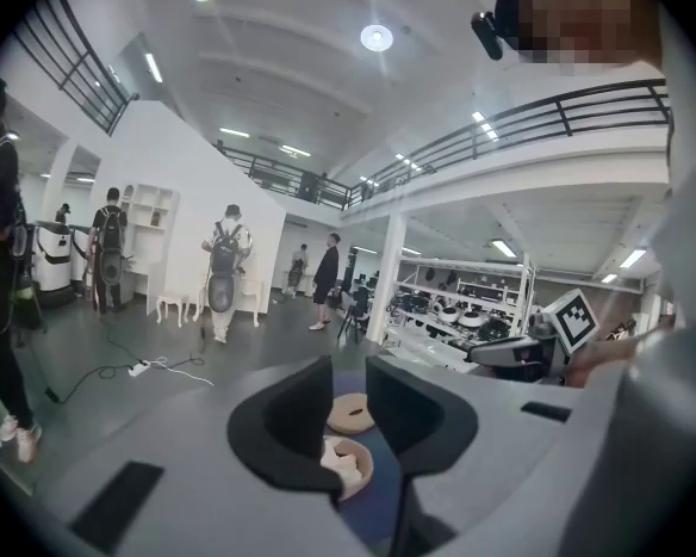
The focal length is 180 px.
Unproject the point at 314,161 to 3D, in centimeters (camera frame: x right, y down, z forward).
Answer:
(-151.3, -518.8, 701.1)

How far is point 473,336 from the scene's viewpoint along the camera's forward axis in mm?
1762

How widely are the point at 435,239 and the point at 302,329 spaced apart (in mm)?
4083

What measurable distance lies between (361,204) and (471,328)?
3.550 meters

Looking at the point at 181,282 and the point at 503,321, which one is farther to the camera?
the point at 181,282

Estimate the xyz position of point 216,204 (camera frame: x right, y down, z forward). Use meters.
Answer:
(-2.217, -1.226, 2.478)

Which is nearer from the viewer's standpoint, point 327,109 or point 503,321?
point 503,321

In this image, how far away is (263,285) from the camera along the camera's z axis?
3.118m

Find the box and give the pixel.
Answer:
[348,464]

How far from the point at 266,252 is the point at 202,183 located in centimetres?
166.1

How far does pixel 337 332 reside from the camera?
3.440m

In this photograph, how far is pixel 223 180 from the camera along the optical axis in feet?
8.028

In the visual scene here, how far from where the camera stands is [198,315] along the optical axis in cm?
230.3

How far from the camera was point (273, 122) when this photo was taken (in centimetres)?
488.8

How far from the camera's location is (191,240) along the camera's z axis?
7.773ft

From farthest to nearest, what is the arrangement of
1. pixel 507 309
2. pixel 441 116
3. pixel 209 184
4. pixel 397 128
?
pixel 397 128 → pixel 441 116 → pixel 209 184 → pixel 507 309

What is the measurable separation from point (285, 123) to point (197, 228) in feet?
17.675

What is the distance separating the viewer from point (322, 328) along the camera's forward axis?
344.7 cm
